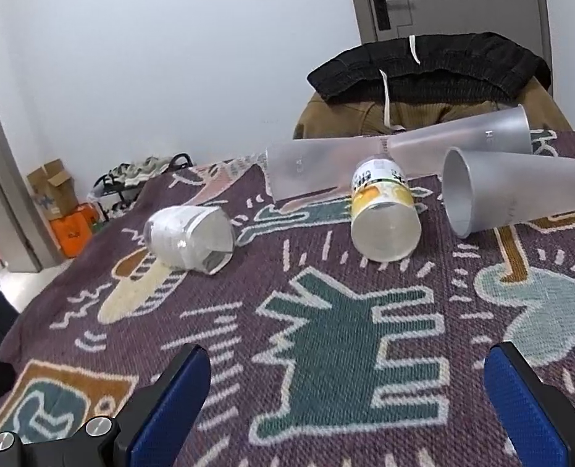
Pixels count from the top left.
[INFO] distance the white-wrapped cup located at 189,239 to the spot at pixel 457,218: 26.9 cm.
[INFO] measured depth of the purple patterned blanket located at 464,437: 17.8 cm.
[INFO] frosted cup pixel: 513,189
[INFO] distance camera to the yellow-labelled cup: 32.0 cm.
